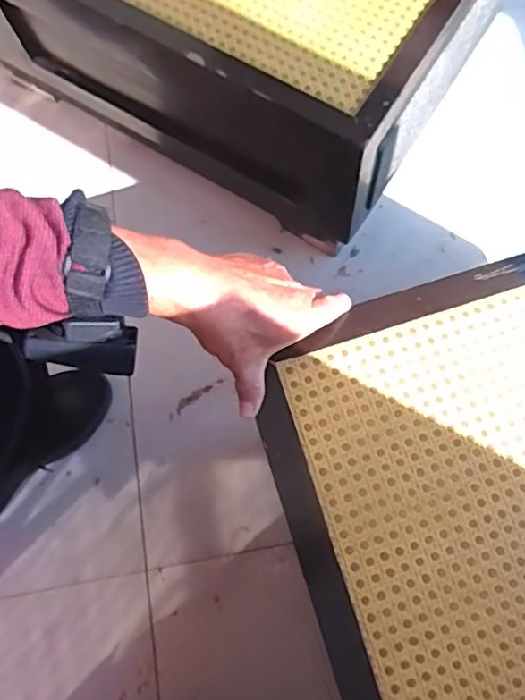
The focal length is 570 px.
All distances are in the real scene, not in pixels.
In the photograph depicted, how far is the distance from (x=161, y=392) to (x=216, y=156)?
328 mm

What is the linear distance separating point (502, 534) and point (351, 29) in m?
0.510

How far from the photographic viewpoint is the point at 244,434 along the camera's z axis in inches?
30.79

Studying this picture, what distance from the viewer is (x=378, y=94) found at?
0.557 metres

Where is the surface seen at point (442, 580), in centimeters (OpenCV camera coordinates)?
(14.4, 18.2, 43.4)

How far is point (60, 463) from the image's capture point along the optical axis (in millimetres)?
783

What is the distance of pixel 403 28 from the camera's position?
1.921ft

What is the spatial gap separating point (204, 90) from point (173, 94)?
76 millimetres

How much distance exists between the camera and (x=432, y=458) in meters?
0.463

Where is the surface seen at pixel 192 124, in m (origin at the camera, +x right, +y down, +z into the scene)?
(-0.082, -0.285, 0.741)

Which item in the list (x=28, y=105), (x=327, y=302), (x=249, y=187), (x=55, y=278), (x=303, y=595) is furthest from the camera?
(x=28, y=105)

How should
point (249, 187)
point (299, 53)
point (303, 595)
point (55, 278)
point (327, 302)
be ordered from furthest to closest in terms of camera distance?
point (249, 187)
point (303, 595)
point (299, 53)
point (327, 302)
point (55, 278)

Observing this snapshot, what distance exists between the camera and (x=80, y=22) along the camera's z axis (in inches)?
26.12

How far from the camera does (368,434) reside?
0.474 m

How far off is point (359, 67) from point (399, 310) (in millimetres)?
263

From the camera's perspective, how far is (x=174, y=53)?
611 mm

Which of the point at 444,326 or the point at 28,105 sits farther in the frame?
the point at 28,105

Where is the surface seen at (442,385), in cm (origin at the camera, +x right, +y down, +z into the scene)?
(15.9, 3.1, 48.1)

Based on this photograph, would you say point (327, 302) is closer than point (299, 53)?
Yes

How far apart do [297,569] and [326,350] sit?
0.357 meters

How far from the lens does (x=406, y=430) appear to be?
0.472 m

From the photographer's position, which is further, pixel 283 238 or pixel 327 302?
pixel 283 238
